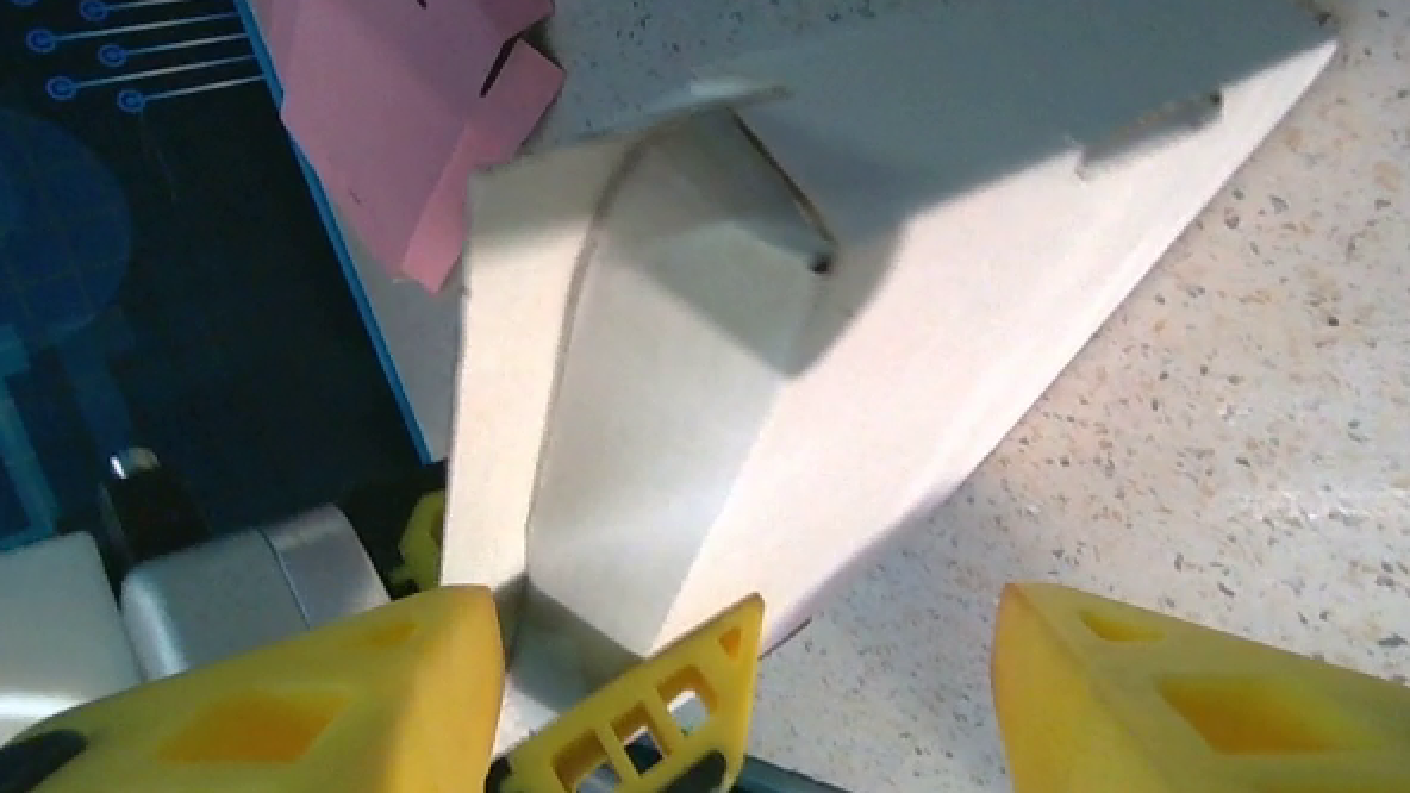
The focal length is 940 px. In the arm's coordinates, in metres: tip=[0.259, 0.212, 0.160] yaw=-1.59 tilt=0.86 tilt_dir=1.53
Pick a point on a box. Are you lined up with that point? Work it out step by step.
Box: pixel (920, 255)
Spot straight below the gripper: (1330, 244)
Gap right in the picture ≈ -0.012 m
Gap up in the picture ≈ 0.027 m
Picture right, in the arm's axes = (cos(yaw), sin(yaw)) = (cos(-1.59), sin(-1.59)) = (-0.019, -1.000)
Picture up, in the arm's axes = (-sin(yaw), cos(yaw)) = (1.000, -0.019)
Move = gap right · picture right + gap up · picture up = -0.012 · (-0.019, -1.000) + 0.027 · (1.000, -0.019) = (0.027, 0.011) m
New position = tip + move = (0.259, 0.212) + (0.027, 0.011) = (0.286, 0.223) m
Distance to move = √(0.027² + 0.011²) = 0.029 m
Lined up (within 0.02 m)? 0.029 ≥ 0.02, so no
